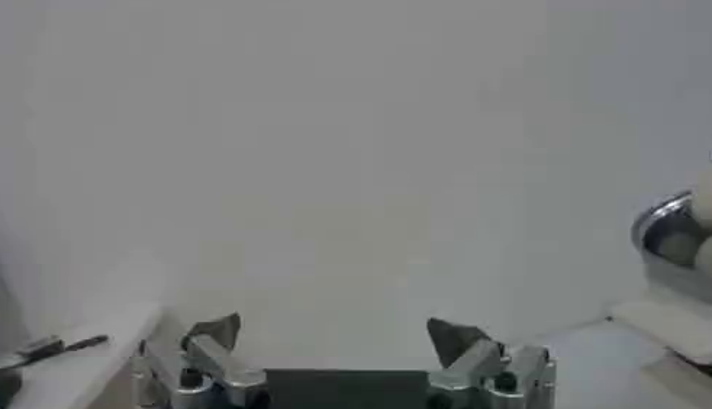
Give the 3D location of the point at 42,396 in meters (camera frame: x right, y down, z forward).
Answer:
(-0.317, 0.194, 0.453)

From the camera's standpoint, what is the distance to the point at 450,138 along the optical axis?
67.5cm

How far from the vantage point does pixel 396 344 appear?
70.8 centimetres

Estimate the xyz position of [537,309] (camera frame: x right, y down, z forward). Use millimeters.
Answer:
(262, 154, 719)

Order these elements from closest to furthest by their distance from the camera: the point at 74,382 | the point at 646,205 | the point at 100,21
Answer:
1. the point at 74,382
2. the point at 100,21
3. the point at 646,205

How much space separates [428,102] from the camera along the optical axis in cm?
66.6

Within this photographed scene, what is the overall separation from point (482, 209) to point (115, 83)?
0.541 meters

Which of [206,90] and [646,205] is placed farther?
[646,205]

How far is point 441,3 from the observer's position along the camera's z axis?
649 millimetres

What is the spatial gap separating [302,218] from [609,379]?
432 mm

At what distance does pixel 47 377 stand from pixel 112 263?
0.198m

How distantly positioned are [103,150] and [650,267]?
0.647 meters

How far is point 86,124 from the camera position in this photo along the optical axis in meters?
0.640

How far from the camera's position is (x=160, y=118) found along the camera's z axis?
64.5 centimetres

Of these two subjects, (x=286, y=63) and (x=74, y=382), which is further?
(x=286, y=63)

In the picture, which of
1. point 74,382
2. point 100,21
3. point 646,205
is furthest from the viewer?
point 646,205

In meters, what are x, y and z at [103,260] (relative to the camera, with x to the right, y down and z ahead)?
(-0.368, 0.081, 0.665)

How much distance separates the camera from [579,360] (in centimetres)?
64.4

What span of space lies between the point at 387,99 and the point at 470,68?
118 mm

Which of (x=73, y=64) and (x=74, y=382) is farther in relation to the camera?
(x=73, y=64)

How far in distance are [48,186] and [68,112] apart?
11.0 centimetres

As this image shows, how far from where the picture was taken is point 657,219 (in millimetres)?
458

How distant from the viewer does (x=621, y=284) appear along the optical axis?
72.6 cm
